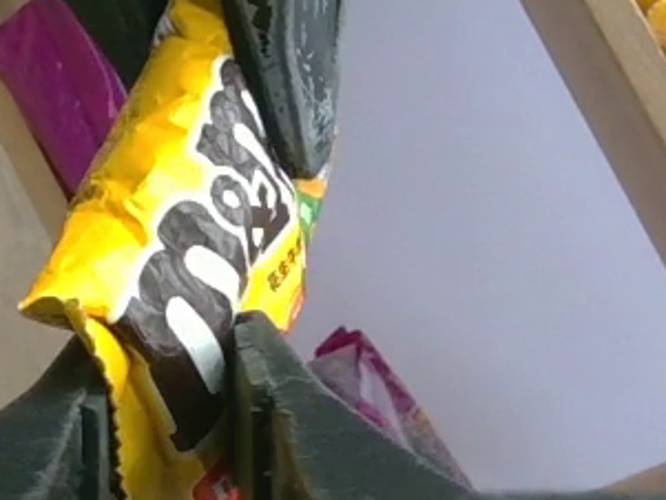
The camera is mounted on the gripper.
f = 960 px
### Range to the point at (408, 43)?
It's 34.7 inches away.

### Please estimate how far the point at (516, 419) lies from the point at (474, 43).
Straight line: 12.8 inches.

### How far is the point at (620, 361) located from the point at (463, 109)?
Somewhere around 9.7 inches.

